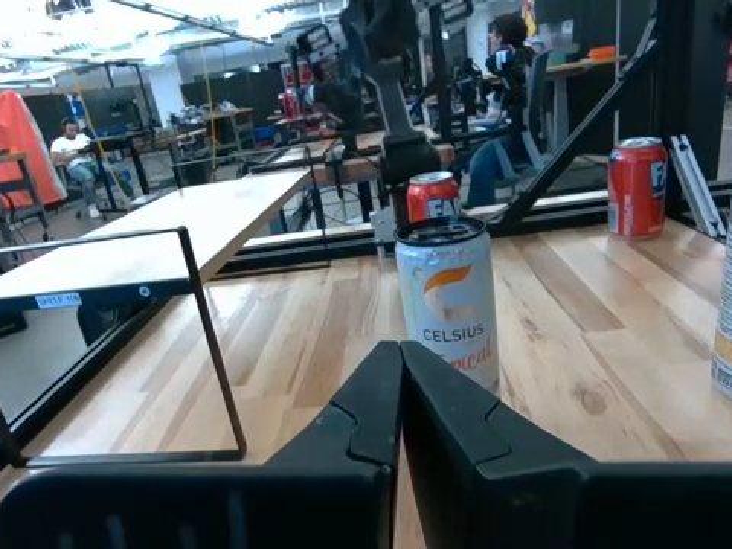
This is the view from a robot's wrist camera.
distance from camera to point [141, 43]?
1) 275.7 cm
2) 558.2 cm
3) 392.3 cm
3
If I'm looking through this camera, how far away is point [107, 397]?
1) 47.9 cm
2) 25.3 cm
1
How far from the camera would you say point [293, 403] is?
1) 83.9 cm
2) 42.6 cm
2
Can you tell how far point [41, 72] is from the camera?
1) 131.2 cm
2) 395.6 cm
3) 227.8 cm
2
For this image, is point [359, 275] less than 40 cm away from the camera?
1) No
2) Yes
1
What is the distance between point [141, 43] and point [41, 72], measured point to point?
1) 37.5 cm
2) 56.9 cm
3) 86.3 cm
3
